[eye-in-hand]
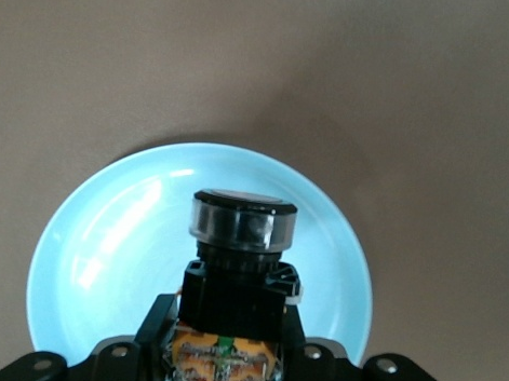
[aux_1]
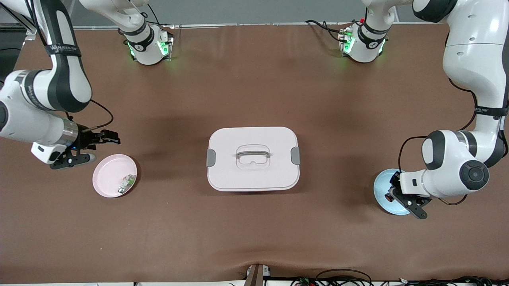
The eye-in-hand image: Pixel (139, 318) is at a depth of 23.8 cm.
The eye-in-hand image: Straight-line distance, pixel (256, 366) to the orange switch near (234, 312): 1.7 cm.
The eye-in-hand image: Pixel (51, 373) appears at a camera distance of 10.7 cm.
